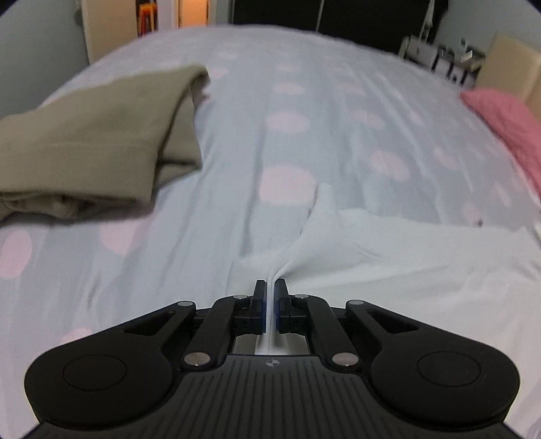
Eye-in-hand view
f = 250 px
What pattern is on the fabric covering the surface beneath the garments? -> Pale pink polka dots
Say which is more distant from the camera: the folded olive garment at (x=88, y=142) or point (x=81, y=70). -> Point (x=81, y=70)
Between the white garment at (x=406, y=270) and point (x=379, y=98), how much farther out is the latter in mm? -> About 301 mm
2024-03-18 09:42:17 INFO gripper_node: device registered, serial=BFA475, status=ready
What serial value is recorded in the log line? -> The recorded serial value is BFA475.
Can you tell how far point (x=108, y=156) is from the camera in mm? -> About 209 mm
What's the distance between the folded olive garment at (x=88, y=142) and the white garment at (x=406, y=270) in mm? -> About 356 mm
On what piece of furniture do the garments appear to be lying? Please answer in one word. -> Bed
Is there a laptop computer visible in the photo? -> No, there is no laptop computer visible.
